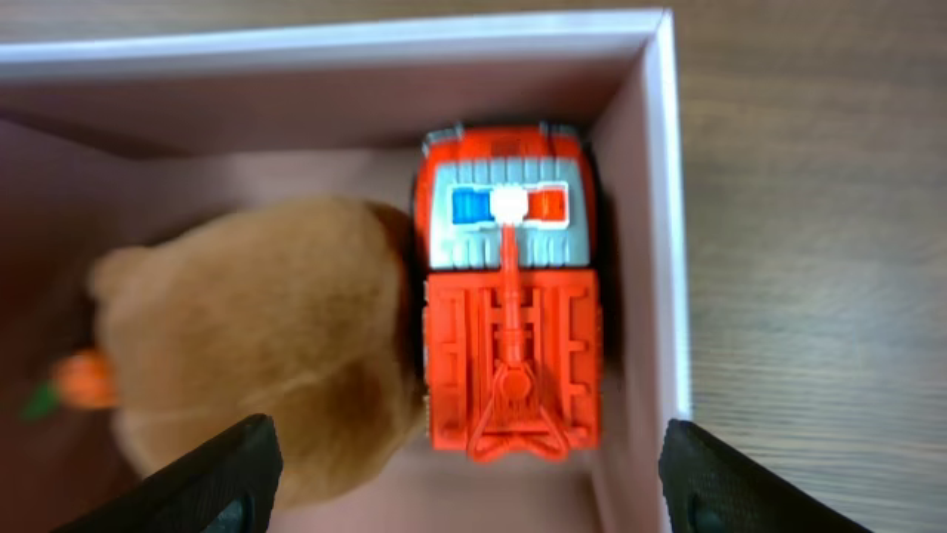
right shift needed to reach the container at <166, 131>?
No
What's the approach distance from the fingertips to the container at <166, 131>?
9.3 cm ahead.
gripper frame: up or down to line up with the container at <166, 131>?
Go up.
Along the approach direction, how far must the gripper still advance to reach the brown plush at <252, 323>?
Roughly 3.0 cm.
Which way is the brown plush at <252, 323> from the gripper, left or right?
I'd say left.
